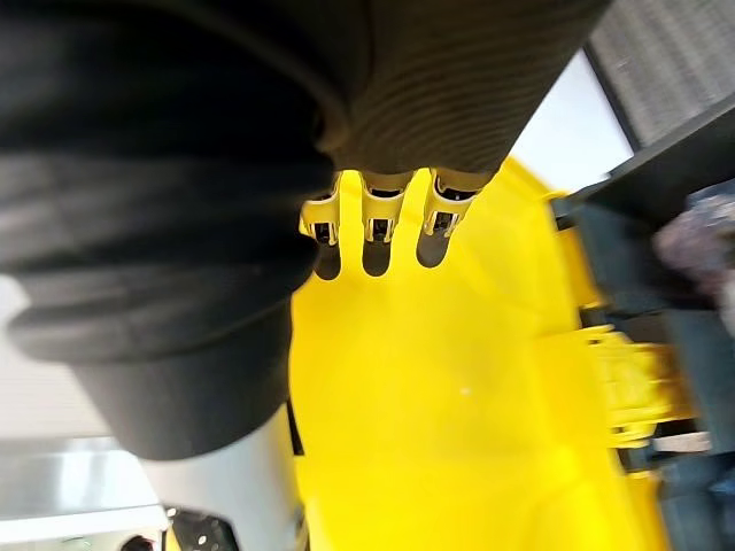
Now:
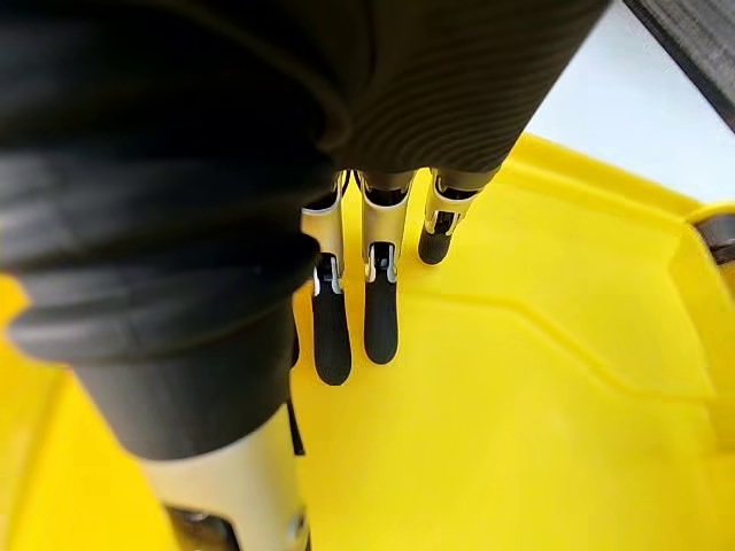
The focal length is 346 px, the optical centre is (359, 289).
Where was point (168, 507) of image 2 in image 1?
on the gripper
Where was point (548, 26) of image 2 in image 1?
on the gripper
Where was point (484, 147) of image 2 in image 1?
on the gripper
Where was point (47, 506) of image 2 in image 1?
hidden
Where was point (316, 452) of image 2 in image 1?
[321, 322]
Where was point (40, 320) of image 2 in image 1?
on the gripper
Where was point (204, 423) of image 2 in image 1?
on the gripper
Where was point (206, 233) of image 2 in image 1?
on the gripper
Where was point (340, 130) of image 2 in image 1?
on the gripper
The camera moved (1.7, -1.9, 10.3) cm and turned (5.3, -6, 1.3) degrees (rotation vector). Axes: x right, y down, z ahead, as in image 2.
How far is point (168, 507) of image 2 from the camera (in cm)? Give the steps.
Same point in image 1: it moves with the camera, so can't triangulate
Depth ≈ 6.7 cm
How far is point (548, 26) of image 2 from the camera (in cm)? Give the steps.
Same point in image 1: it moves with the camera, so can't triangulate
Depth ≈ 5.0 cm
